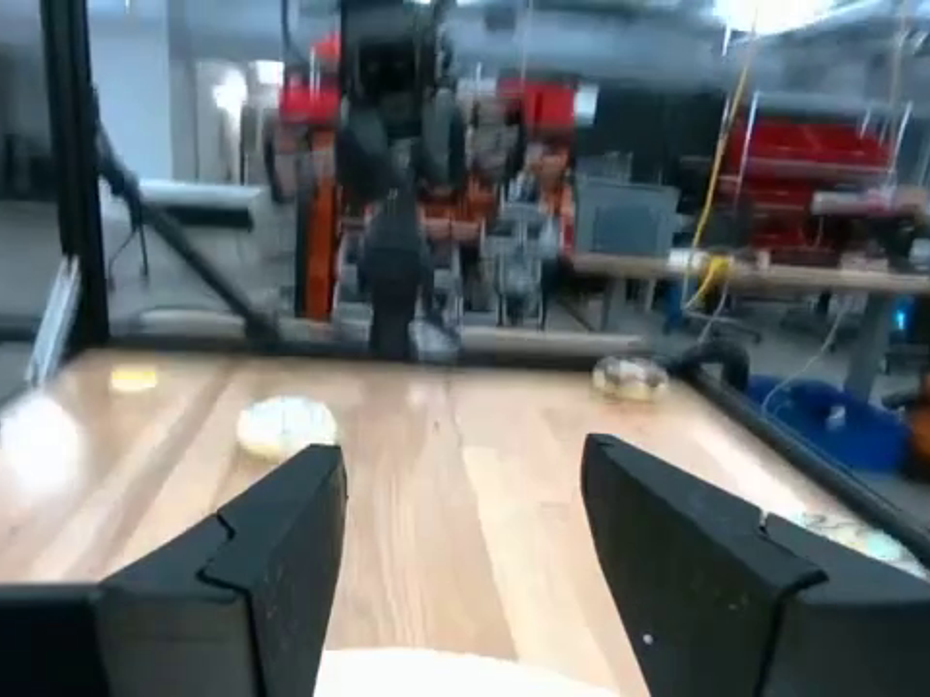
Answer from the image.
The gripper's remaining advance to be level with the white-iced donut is 358 mm.
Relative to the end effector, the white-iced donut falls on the left.
